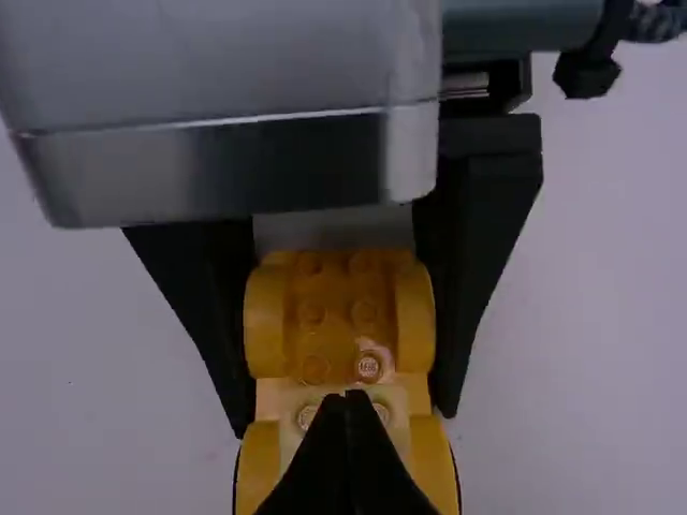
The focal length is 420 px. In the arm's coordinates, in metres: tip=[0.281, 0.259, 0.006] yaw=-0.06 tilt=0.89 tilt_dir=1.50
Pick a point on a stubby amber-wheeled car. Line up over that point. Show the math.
Stubby amber-wheeled car: at (338, 338)
Where the gripper would land: (347, 429)
Gap right in the picture ≈ -0.002 m
Gap up in the picture ≈ 0.021 m
Picture right, in the arm's axes = (cos(yaw), sin(yaw)) = (cos(-0.06), sin(-0.06)) = (0.998, -0.060)
Picture up, in the arm's axes = (-sin(yaw), cos(yaw)) = (0.060, 0.998)
Move = gap right × picture right + gap up × picture up = -0.002 × (0.998, -0.060) + 0.021 × (0.060, 0.998) = (-0.001, 0.021) m
Target = tip + move = (0.281, 0.259) + (-0.001, 0.021) = (0.280, 0.280) m
Length of the move = √((-0.001)² + 0.021²) = 0.021 m
Already lined up (within 0.02 m)? 0.021 ≥ 0.02, so no
